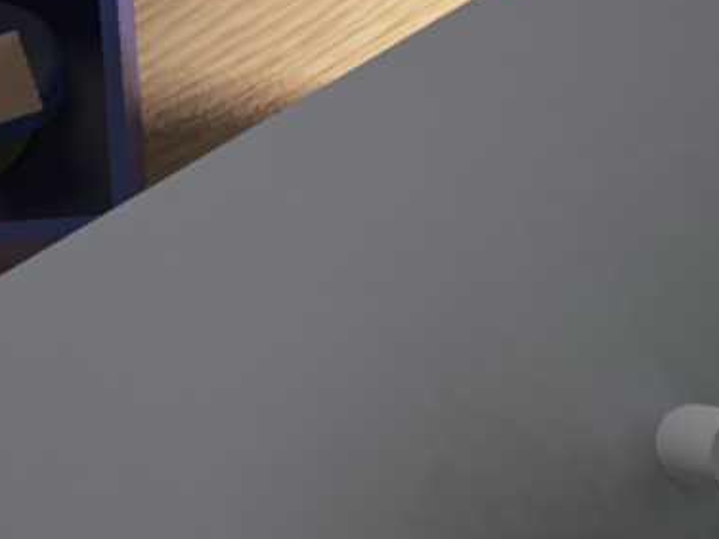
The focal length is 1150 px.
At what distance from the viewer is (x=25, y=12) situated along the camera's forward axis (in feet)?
2.243

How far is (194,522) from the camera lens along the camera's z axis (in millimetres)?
253

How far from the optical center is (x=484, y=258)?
26.6 centimetres

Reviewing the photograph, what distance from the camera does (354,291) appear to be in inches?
10.28

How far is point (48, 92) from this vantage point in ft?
2.208

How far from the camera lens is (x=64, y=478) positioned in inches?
9.82

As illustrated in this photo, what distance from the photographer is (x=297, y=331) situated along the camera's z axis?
25.9cm
